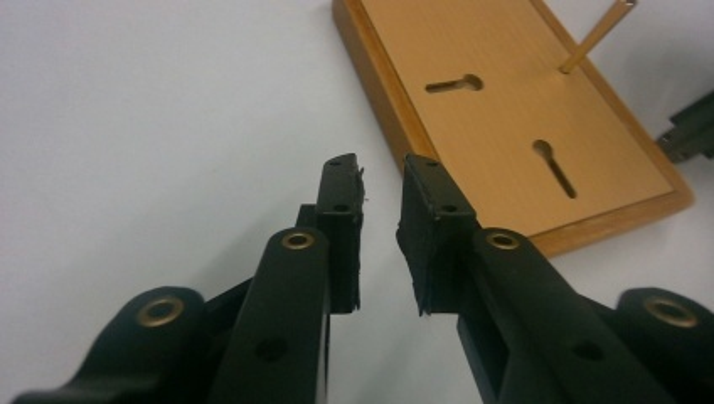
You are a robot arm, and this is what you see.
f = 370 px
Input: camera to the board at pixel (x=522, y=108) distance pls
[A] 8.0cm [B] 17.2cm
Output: B
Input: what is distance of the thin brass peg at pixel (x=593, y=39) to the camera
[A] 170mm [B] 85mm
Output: A
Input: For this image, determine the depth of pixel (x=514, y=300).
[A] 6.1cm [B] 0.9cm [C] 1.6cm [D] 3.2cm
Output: A
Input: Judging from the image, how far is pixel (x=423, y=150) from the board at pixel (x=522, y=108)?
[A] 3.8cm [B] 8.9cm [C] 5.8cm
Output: C
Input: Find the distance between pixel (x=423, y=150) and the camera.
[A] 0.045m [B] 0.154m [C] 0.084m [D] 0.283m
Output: B
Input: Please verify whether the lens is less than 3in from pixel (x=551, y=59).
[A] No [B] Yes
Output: A
